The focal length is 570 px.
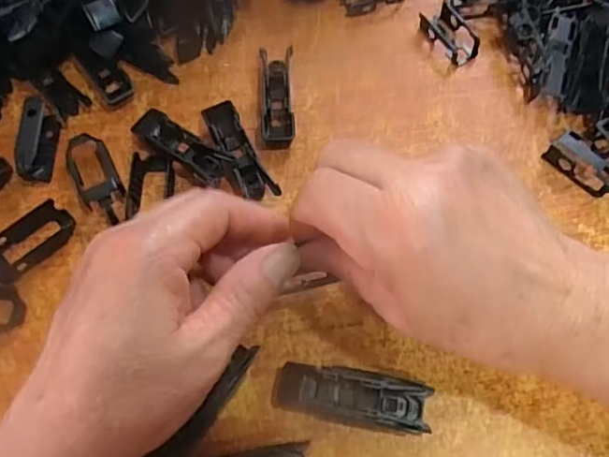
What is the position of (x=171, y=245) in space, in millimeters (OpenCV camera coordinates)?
(-51, 7, 219)

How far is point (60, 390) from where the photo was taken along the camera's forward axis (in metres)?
0.200

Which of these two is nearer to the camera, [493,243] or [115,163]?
[493,243]

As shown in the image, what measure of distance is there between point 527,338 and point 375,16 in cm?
24.4

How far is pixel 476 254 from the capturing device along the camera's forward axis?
0.198 metres

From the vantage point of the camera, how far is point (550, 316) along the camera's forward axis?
0.203 meters

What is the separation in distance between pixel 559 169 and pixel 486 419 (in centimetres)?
14.3

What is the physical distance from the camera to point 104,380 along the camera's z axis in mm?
198

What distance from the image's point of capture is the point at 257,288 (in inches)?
9.31

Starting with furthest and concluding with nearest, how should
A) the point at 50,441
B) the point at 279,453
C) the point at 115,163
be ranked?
the point at 115,163, the point at 279,453, the point at 50,441

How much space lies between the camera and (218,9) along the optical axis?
0.348 meters

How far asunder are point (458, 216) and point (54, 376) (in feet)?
0.505

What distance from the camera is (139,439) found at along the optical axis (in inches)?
8.03

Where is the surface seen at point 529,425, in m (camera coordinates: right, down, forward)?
(0.102, 0.089, 0.257)

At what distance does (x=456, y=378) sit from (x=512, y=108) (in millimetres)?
163

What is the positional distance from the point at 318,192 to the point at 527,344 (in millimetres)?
94

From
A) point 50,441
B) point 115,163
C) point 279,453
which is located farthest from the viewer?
point 115,163

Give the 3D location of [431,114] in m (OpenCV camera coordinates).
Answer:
(0.074, -0.067, 0.334)

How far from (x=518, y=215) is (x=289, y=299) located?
0.121m

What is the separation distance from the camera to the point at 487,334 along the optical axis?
20.5 centimetres

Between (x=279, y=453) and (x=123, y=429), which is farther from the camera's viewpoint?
(x=279, y=453)

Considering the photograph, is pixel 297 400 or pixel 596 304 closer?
pixel 596 304

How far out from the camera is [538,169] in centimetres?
31.5
